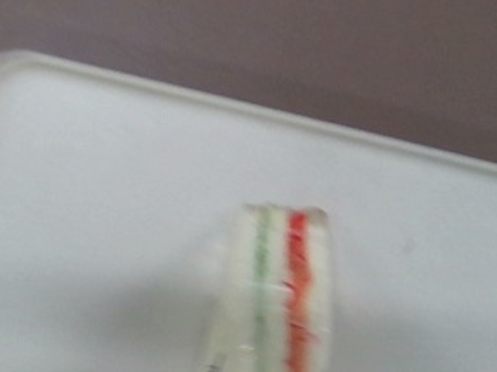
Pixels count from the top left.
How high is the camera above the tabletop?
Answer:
The camera is at 381 mm.
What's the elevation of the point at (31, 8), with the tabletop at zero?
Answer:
It's 0 mm up.
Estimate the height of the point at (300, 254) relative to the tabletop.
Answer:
Its height is 29 mm.
